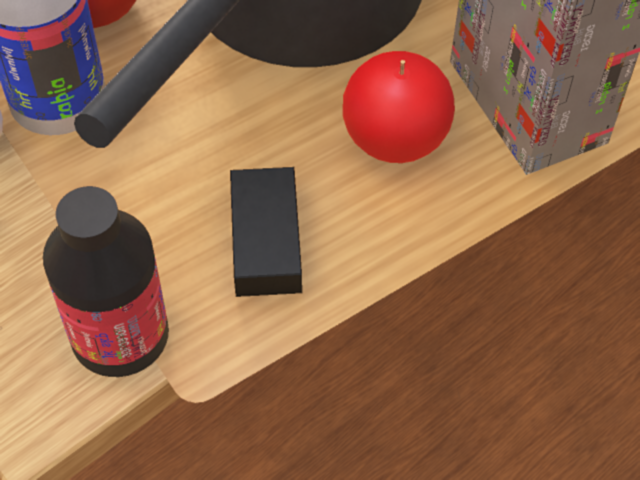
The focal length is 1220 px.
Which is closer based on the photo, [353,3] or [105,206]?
[105,206]

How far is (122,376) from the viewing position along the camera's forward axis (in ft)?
2.23

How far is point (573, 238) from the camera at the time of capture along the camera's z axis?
4.844 ft

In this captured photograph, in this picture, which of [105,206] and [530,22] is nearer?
[105,206]

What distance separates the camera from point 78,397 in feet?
2.21

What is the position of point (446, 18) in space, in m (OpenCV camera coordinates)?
(0.086, -0.150, 0.829)

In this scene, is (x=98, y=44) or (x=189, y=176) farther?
(x=98, y=44)

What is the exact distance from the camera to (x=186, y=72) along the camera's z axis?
0.80 m

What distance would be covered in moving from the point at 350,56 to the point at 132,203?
0.579ft

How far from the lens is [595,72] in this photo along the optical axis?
69.6 centimetres

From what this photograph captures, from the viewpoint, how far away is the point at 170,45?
2.189ft

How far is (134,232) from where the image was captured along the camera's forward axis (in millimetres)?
616

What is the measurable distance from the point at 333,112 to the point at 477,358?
663 mm

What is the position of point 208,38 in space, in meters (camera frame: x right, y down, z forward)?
(-0.075, -0.135, 0.818)

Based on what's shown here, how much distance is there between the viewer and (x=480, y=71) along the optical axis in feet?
2.52

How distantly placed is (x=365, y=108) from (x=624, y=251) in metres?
0.82

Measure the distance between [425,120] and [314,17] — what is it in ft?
0.34

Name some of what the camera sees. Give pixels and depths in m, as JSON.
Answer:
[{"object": "box", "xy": [265, 232], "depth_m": 0.707}]
